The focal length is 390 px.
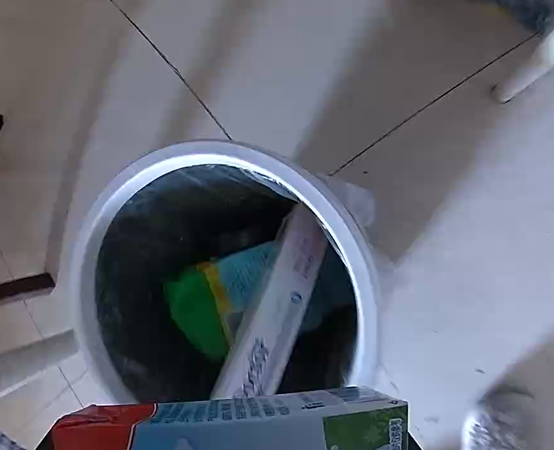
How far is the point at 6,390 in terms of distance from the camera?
42.5cm

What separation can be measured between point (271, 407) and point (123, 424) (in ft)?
0.122

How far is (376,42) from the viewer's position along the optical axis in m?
0.466

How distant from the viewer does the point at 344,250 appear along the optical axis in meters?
0.221

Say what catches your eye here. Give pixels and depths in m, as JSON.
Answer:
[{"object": "long white box", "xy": [275, 305], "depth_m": 0.276}, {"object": "bin", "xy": [90, 241], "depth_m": 0.289}, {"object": "green packet", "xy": [195, 305], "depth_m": 0.352}]

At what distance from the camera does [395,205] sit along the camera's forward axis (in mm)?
470

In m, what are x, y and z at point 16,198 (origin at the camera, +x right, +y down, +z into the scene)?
(-0.563, -0.089, 0.729)

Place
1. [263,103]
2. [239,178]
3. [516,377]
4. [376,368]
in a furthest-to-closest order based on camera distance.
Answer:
[263,103], [516,377], [239,178], [376,368]

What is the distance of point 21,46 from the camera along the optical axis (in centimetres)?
71.2

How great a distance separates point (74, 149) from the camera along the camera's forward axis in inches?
25.71

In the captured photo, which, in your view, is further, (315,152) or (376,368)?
(315,152)

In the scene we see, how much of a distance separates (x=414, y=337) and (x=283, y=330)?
0.267 metres

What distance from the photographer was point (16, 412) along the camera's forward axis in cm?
81.5

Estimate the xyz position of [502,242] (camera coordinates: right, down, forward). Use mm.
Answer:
(274, 6, 423)

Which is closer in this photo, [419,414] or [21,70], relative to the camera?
[419,414]

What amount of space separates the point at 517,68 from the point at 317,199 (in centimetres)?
38.8

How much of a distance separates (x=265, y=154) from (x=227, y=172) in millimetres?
55

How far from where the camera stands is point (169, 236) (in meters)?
0.351
